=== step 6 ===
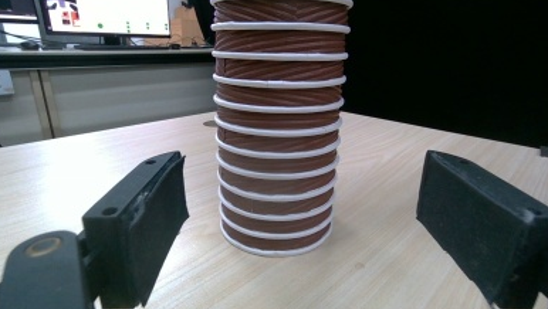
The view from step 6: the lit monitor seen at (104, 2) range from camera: 1.519 m.
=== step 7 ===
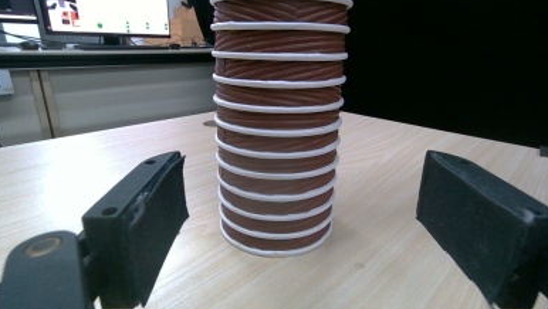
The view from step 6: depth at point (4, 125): 1.162 m.
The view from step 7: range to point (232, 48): 0.174 m.
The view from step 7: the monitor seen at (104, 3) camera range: 1.520 m.
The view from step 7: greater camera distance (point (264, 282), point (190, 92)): Point (190, 92).
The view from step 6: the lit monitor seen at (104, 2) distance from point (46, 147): 1.459 m.
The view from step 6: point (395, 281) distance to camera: 0.189 m.
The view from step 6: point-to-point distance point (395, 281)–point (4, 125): 1.486 m.
